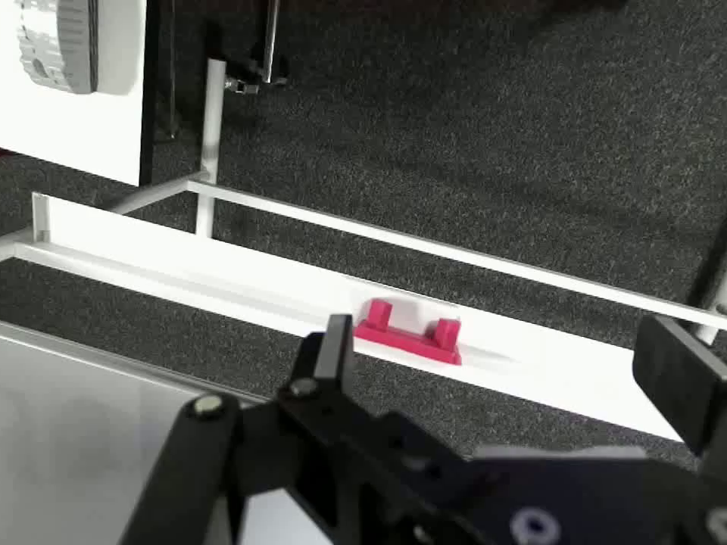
(1) the depth at point <374, 378>? Round it.
Solution: 1.6 m.
(2) depth from camera for point <388, 210>
Round it.
Solution: The camera is 1.4 m from point <388, 210>.
(3) What's the range from the camera to point <266, 186>? Round it.
Solution: Approximately 1.4 m.
